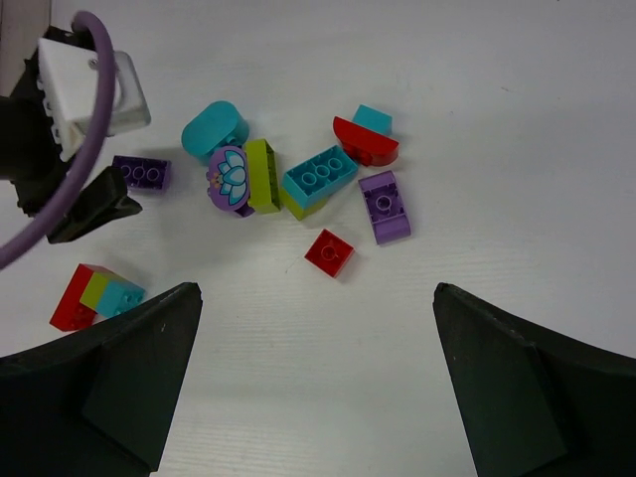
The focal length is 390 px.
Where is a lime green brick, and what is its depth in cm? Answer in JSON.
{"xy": [261, 174], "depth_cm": 35.4}
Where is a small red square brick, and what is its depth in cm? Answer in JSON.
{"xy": [329, 250], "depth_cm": 34.5}
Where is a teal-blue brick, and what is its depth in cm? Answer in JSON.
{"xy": [320, 176], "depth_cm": 33.9}
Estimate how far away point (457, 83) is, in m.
0.368
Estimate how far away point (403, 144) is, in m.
0.368
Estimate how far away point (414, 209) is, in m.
0.356
